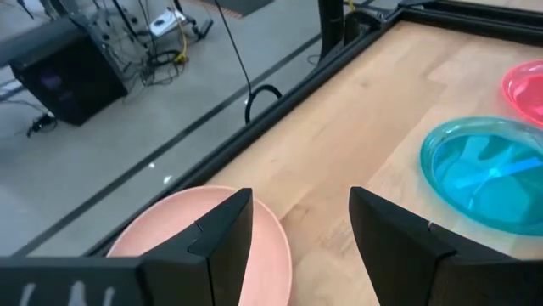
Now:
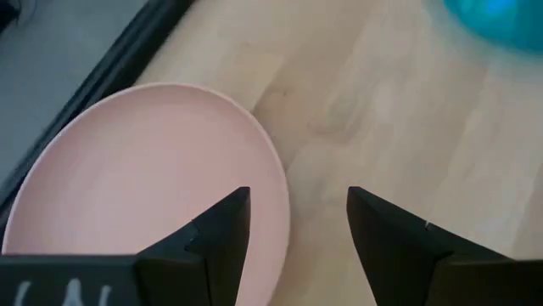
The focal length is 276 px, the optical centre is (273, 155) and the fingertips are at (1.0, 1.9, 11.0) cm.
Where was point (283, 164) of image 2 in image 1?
[292, 261]
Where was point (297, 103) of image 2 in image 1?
[313, 220]
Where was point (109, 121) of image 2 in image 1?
[182, 208]
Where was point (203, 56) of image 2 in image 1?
[256, 174]
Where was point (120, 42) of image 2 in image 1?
[204, 159]
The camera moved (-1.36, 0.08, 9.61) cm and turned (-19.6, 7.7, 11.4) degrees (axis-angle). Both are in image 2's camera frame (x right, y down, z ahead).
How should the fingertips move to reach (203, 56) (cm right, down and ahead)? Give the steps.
Same point in image 1: (256, 174)
Lens distortion: small
Corrected for the turn = (256, 174) rotated by (19.6, -7.7, -11.4) degrees = (211, 85)
Parallax in y = 85 - 56 = 29 px
Pixels from centre = 85 - 155 = -70 px
Depth = (focal length * move down - pixels from centre * move ahead) / parallax = (276 * 0.08 - (-70) * 9.61) / 29 = (22.08 - (-672.7)) / 29 = 694.78 / 29 = 24.0 cm
Right of the camera = (x - centre x) * depth / focal length = (203 - 273) * 24.0 / 276 = -6.1 cm
Down from the camera = (y - centre y) * depth / focal length = (56 - 155) * 24.0 / 276 = -8.6 cm
Offset = (right, down, depth) - fingertips = (-6.1, -8.6, 24.0) - (1.0, 1.9, 11.0) = (-7.1, -10.5, 13.0) cm
Would the fingertips close on that exact spot? no
